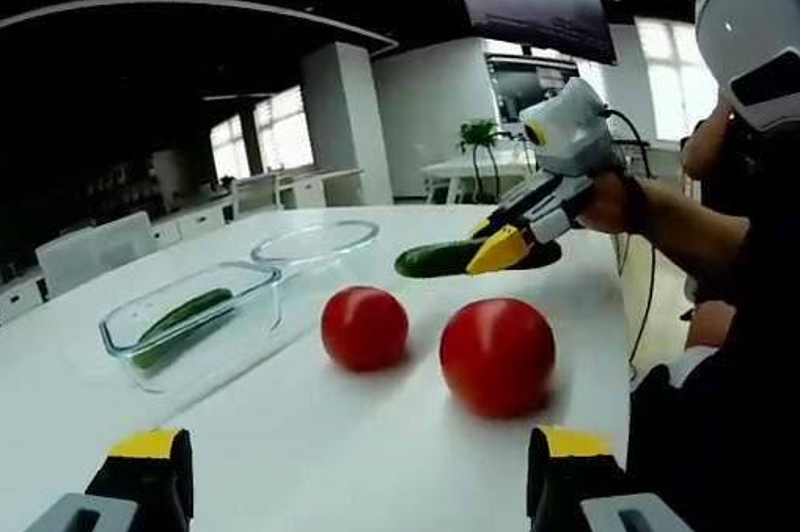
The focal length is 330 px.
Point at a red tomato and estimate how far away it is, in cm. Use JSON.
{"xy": [363, 328], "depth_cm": 23.5}
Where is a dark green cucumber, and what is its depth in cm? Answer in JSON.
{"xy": [447, 258], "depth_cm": 29.2}
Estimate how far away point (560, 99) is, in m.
0.219
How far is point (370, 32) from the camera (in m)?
3.552
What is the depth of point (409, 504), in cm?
13.7
